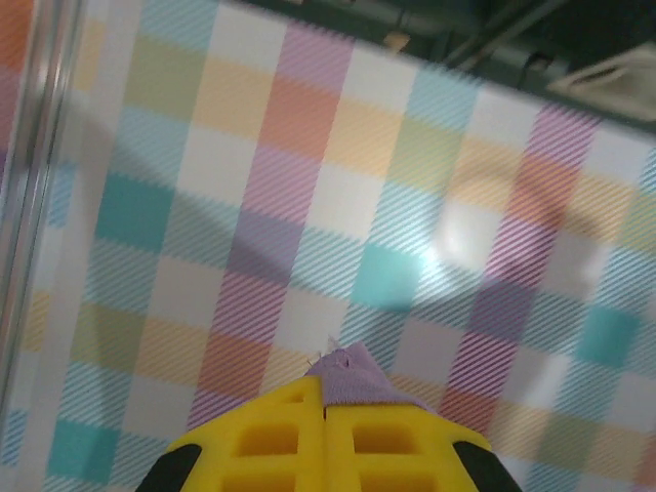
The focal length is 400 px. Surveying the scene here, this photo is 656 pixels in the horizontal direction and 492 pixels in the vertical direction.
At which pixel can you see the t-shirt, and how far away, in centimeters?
[354,377], 8.8 centimeters

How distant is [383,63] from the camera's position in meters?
0.52

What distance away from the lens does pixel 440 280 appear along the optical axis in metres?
0.56

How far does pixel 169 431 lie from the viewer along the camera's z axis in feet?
1.88

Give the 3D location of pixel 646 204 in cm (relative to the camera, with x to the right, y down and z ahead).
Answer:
(46.1, -6.1, 56.7)

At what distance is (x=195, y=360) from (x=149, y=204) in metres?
0.22

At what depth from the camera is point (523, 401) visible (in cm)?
60.1

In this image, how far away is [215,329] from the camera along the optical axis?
1.820ft

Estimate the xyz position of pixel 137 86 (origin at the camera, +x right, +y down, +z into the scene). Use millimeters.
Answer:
(-231, -201, 500)

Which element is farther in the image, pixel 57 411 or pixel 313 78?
pixel 57 411

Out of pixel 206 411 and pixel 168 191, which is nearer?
pixel 168 191

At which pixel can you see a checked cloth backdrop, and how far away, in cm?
(308, 185), 53.3 cm

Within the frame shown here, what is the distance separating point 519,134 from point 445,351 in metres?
0.32

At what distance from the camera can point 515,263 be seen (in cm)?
56.8

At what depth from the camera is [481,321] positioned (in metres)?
0.58

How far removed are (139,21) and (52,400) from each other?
51.8 cm

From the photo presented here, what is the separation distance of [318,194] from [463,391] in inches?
14.16

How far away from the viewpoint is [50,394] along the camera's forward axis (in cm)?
55.4
